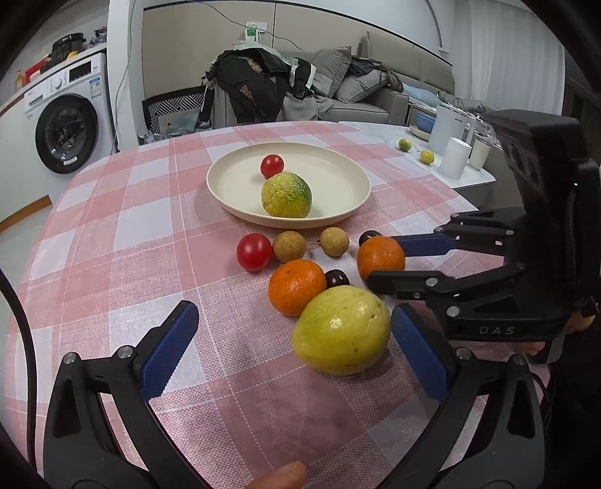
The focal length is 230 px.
What's the depth of the guava at <341, 330> in this frame? Tell me briefly.
Answer:
124 mm.
What's the depth of the point at <258, 333> in this frame? Tell me briefly.
Answer:
173 mm.
What's the depth of the point at <253, 44> in this frame? Tell me briefly.
Answer:
1149 mm.
What's the depth of the point at <438, 70> in this frame? Tell me briefly.
Answer:
2445 mm.
What's the depth of the point at <170, 149> in this frame? Tell me briefly.
Answer:
444 mm.
What's the depth of the point at <440, 214> in this frame? Tell me briefly.
Answer:
329 mm.
